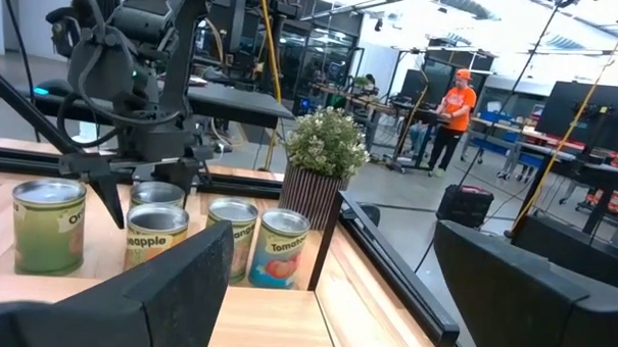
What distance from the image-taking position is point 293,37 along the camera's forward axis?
464.5 centimetres

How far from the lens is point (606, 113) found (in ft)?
7.10

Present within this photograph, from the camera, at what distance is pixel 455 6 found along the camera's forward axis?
4.67 meters

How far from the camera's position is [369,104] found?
446.4 centimetres

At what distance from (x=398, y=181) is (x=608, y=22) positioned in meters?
3.36

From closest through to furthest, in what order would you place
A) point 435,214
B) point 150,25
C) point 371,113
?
point 150,25 → point 435,214 → point 371,113

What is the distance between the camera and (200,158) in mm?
494

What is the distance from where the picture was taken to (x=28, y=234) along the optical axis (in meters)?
0.37

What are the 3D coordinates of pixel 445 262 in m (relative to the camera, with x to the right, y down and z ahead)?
(0.041, 0.027, 0.099)

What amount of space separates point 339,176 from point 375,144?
168.33 inches

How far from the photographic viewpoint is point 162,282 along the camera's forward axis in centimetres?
6.5

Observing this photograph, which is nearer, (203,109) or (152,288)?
(152,288)

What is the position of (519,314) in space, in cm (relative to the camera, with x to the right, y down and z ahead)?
(4.6, 3.1, 7.1)

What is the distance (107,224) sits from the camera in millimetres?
525

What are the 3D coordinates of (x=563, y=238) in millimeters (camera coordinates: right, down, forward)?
(1623, 414, 2083)

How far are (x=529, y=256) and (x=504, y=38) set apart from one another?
5718 millimetres

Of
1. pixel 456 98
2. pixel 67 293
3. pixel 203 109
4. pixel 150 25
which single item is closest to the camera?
pixel 67 293

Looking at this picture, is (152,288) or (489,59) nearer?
(152,288)

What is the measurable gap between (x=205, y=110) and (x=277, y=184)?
0.42 meters

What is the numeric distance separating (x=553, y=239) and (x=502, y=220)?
4.784ft

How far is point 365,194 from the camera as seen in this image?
340.5 centimetres

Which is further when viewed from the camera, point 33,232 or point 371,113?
point 371,113

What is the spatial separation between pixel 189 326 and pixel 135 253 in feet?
1.09
